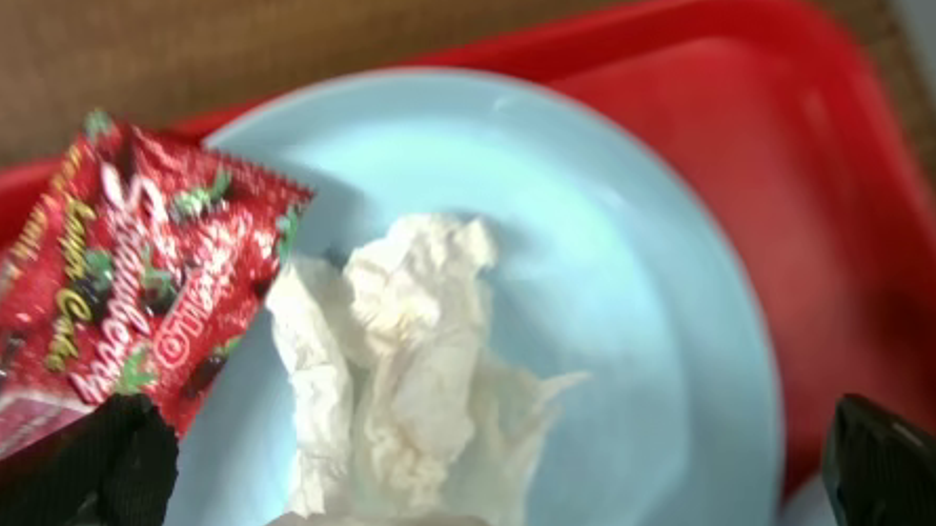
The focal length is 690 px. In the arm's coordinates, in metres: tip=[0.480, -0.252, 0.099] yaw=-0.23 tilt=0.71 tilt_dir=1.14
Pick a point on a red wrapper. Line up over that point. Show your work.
Red wrapper: at (116, 312)
Spot straight below the gripper: (437, 394)
Error right in the picture ≈ -0.076 m
Error up in the picture ≈ 0.018 m
Picture right, in the arm's axes = (cos(yaw), sin(yaw)) = (cos(-0.23), sin(-0.23)) = (0.974, -0.228)
Picture up, in the arm's axes = (-sin(yaw), cos(yaw)) = (0.228, 0.974)
Move = error right · picture right + error up · picture up = -0.076 · (0.974, -0.228) + 0.018 · (0.228, 0.974) = (-0.070, 0.035) m
New position = tip + move = (0.480, -0.252) + (-0.070, 0.035) = (0.410, -0.217) m
Length of the move = √((-0.070)² + 0.035²) = 0.078 m
Lined up before moving (within 0.02 m)? 0.078 ≥ 0.02, so no
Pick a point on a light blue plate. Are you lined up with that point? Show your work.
Light blue plate: at (627, 306)
Spot straight below the gripper: (437, 394)
Error right in the picture ≈ 0.055 m
Error up in the picture ≈ 0.024 m
Picture right, in the arm's axes = (cos(yaw), sin(yaw)) = (cos(-0.23), sin(-0.23)) = (0.974, -0.228)
Picture up, in the arm's axes = (-sin(yaw), cos(yaw)) = (0.228, 0.974)
Move = error right · picture right + error up · picture up = 0.055 · (0.974, -0.228) + 0.024 · (0.228, 0.974) = (0.059, 0.011) m
New position = tip + move = (0.480, -0.252) + (0.059, 0.011) = (0.539, -0.241) m
Length of the move = √(0.059² + 0.011²) = 0.060 m
Lined up (within 0.02 m)? 0.060 ≥ 0.02, so no
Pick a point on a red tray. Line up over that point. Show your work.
Red tray: at (720, 68)
Spot straight below the gripper: (437, 394)
Error right in the picture ≈ 0.093 m
Error up in the picture ≈ 0.105 m
Picture right, in the arm's axes = (cos(yaw), sin(yaw)) = (cos(-0.23), sin(-0.23)) = (0.974, -0.228)
Picture up, in the arm's axes = (-sin(yaw), cos(yaw)) = (0.228, 0.974)
Move = error right · picture right + error up · picture up = 0.093 · (0.974, -0.228) + 0.105 · (0.228, 0.974) = (0.115, 0.081) m
New position = tip + move = (0.480, -0.252) + (0.115, 0.081) = (0.595, -0.171) m
Length of the move = √(0.115² + 0.081²) = 0.141 m
Lined up before moving (within 0.02 m)? 0.141 ≥ 0.02, so no
